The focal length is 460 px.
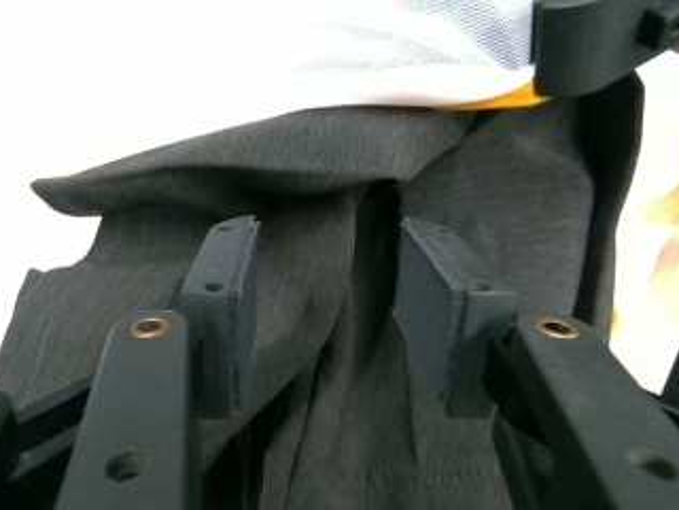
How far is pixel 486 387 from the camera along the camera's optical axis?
8.4 centimetres

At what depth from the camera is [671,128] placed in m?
0.327

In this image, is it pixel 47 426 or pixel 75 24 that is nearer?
pixel 47 426

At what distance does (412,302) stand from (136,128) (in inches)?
8.59

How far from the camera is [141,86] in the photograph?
0.270m

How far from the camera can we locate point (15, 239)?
0.701 ft

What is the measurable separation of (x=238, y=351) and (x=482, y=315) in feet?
0.145

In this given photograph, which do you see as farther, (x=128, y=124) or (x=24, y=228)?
(x=128, y=124)

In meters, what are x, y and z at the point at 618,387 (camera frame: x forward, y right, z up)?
(0.064, 0.037, -0.018)

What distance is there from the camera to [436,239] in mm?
104

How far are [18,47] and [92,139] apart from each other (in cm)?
9.3

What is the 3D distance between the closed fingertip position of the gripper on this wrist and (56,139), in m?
0.214

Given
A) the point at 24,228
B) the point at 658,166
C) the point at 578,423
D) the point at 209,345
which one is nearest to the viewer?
the point at 578,423

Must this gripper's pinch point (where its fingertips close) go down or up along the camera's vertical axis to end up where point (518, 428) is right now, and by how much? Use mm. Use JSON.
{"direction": "down", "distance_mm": 31}

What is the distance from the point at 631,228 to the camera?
283 millimetres

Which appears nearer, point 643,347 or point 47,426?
point 47,426

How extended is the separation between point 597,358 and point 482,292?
1.9 centimetres

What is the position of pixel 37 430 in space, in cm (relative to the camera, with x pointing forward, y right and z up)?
(6.1, -4.2, -2.5)

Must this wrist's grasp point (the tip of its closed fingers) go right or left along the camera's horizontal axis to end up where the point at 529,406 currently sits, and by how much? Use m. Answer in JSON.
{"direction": "right", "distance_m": 0.032}

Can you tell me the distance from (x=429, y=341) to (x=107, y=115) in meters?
0.244

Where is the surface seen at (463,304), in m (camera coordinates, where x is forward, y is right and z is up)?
(0.083, 0.021, -0.009)

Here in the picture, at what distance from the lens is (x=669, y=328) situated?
0.846ft

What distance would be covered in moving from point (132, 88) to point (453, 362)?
263 mm

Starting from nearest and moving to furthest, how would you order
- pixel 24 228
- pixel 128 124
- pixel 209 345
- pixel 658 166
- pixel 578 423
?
pixel 578 423
pixel 209 345
pixel 24 228
pixel 128 124
pixel 658 166

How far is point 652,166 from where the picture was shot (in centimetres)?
30.9

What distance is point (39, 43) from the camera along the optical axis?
275mm

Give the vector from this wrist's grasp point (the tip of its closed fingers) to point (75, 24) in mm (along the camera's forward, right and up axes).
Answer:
(181, -170, 148)
